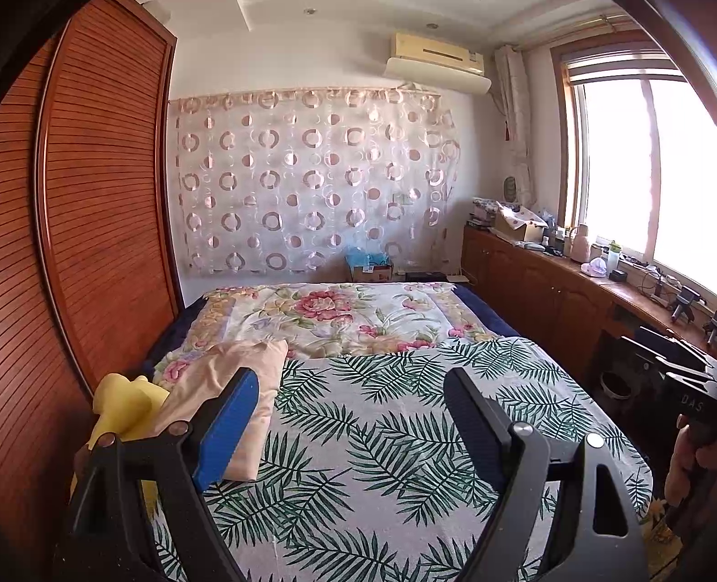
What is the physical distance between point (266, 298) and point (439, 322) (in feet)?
2.591

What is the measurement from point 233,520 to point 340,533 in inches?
4.29

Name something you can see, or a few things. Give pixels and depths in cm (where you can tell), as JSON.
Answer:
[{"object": "wardrobe", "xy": [85, 222]}, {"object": "curtain", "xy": [312, 186], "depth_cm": 186.4}, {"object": "yellow toy", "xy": [126, 404], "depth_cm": 34.8}, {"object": "folded cloth", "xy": [201, 378], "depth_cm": 28.3}, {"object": "bed", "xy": [380, 440], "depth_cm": 31.2}]

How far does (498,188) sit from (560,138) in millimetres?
773

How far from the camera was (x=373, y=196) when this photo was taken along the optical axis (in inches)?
77.41

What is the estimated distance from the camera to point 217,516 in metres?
0.189

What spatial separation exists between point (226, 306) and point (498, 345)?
1.083 metres

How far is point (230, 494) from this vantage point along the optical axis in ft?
0.716

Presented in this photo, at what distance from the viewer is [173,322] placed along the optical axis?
1.047 metres

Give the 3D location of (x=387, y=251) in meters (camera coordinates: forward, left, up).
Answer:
(2.120, -0.223, 0.302)

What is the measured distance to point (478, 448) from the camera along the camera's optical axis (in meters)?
0.077

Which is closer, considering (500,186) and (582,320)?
(582,320)

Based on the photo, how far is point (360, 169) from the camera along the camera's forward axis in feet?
6.150

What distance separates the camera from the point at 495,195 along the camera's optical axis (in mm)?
2088

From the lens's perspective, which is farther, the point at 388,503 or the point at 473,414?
the point at 388,503

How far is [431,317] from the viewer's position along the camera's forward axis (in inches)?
46.71

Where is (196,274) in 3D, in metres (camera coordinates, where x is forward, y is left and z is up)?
(1.921, 1.255, 0.142)
